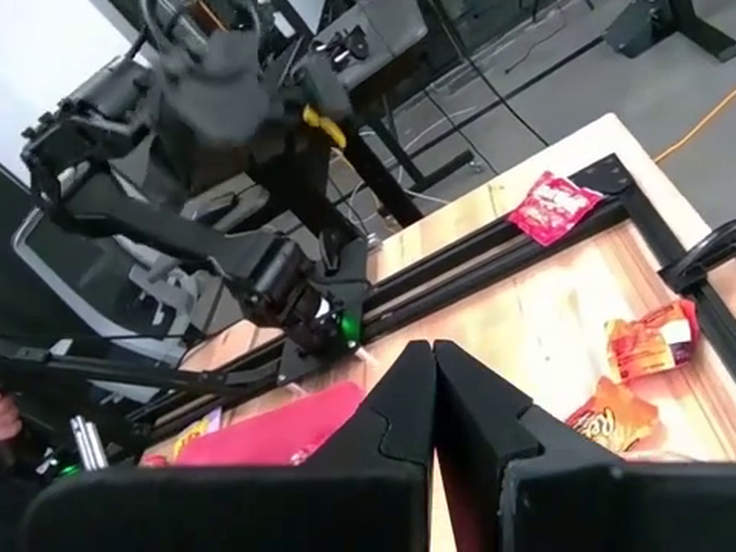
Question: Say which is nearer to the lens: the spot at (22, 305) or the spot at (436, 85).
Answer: the spot at (22, 305)

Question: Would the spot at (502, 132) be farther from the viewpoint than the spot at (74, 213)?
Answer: yes

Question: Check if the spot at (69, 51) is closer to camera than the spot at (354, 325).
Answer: no

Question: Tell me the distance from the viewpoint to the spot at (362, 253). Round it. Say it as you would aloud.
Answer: sixty-eight centimetres

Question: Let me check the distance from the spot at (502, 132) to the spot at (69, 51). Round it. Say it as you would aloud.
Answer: two hundred forty-seven centimetres

